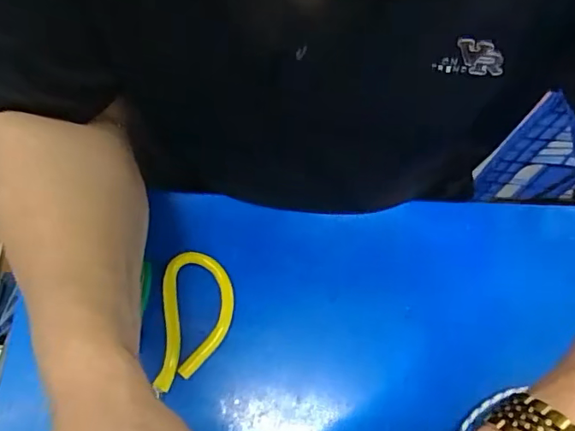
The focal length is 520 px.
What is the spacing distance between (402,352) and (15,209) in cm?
29.9

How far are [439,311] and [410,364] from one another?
0.05 m

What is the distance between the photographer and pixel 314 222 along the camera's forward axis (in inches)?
17.62

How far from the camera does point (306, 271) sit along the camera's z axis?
43.5 centimetres

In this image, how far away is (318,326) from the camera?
0.42 metres

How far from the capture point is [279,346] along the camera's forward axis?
410 mm

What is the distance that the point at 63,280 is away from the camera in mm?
258

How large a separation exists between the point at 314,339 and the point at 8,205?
0.24 m

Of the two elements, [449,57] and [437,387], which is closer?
[449,57]

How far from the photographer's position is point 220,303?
16.37 inches

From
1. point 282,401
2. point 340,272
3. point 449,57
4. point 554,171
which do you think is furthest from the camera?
point 554,171

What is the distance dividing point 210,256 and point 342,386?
0.480ft

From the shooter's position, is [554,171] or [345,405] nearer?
[345,405]

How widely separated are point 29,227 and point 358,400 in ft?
0.88

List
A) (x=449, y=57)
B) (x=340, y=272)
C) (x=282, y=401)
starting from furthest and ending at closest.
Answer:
(x=340, y=272) > (x=282, y=401) > (x=449, y=57)

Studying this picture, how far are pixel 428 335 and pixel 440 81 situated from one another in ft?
0.74

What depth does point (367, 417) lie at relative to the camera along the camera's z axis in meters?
0.40

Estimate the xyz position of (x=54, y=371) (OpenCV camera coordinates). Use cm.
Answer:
(-10.2, 6.9, 23.0)

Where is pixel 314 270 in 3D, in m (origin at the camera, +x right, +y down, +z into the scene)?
(0.023, 0.047, 0.437)

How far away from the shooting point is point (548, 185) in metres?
0.99

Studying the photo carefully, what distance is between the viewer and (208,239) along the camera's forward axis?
418 millimetres

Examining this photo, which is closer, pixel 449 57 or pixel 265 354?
pixel 449 57

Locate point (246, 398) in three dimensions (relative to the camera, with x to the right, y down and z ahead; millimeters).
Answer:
(-30, 137, 389)
